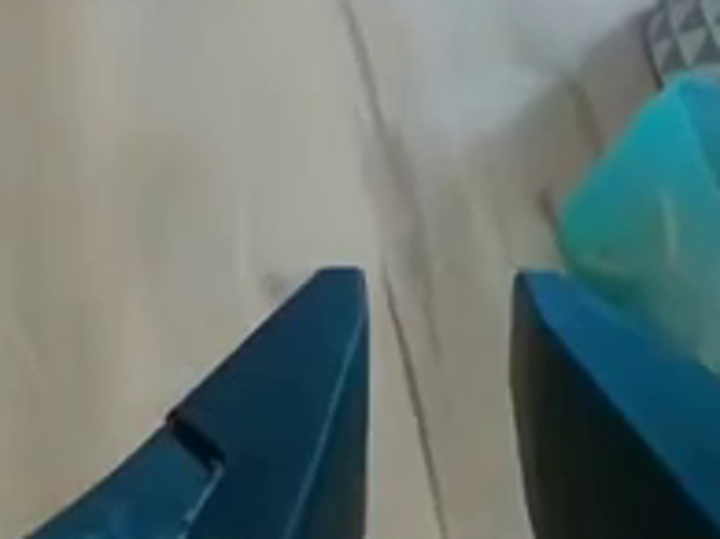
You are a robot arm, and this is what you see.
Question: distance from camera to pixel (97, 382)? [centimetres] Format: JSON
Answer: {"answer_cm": 28.0}

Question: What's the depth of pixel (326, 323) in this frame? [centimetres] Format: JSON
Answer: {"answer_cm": 9.4}

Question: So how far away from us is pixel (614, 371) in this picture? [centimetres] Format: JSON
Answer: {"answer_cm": 8.6}

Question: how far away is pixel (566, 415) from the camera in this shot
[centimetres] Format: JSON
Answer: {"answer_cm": 9.0}

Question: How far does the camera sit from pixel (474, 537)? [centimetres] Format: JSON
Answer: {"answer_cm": 32.8}

